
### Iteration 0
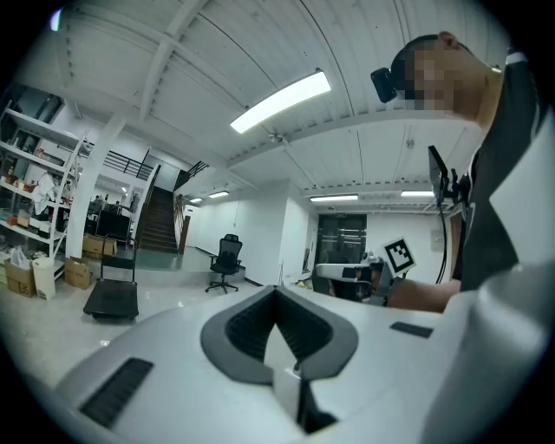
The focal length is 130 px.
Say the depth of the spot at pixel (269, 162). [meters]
2.77 m

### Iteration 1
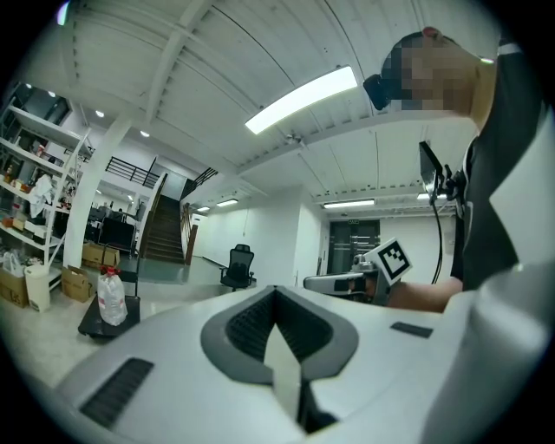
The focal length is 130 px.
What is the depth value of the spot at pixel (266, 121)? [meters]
1.21 m
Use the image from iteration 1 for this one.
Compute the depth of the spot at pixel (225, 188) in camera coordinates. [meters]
3.62 m
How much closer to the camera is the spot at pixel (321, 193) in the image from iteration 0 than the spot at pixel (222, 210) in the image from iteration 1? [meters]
1.86 m
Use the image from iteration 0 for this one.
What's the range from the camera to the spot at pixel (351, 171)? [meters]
2.50 m
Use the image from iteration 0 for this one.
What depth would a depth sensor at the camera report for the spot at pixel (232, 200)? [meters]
4.63 m
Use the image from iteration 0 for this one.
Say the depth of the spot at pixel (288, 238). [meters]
3.33 m
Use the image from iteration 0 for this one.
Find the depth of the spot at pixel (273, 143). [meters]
2.05 m
